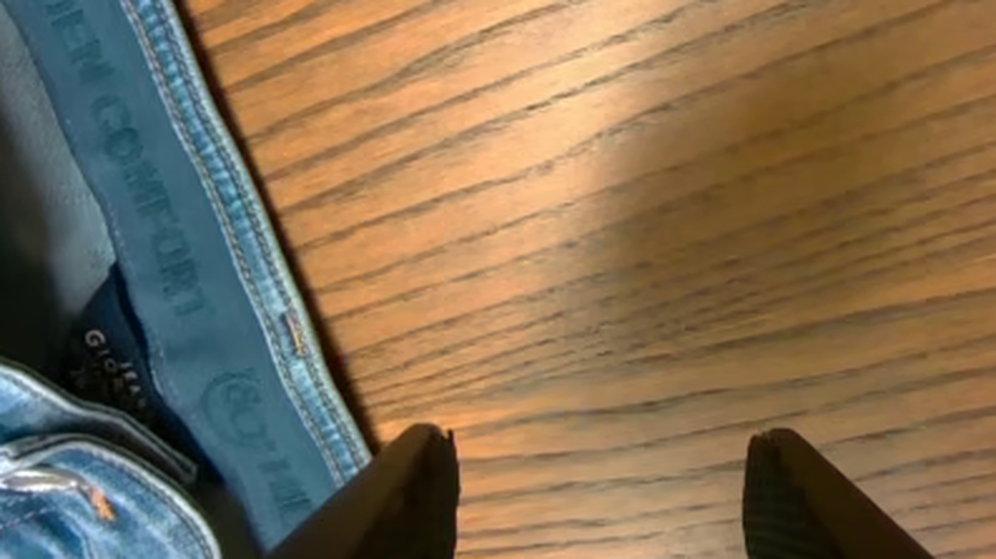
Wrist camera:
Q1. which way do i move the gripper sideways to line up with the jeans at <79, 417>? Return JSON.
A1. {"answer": "left"}

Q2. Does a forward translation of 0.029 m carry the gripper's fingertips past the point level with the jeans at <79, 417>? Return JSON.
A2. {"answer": false}

